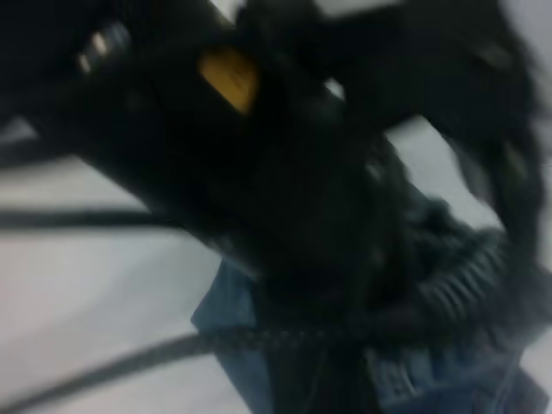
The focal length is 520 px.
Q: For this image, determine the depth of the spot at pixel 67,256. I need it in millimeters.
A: 495
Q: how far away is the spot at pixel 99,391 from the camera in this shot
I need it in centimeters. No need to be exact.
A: 45
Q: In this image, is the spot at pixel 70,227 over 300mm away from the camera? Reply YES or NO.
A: YES
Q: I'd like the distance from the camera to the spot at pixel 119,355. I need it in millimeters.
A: 461
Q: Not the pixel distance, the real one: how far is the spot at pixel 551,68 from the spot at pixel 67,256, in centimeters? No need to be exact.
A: 48
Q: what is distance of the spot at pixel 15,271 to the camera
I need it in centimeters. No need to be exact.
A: 50
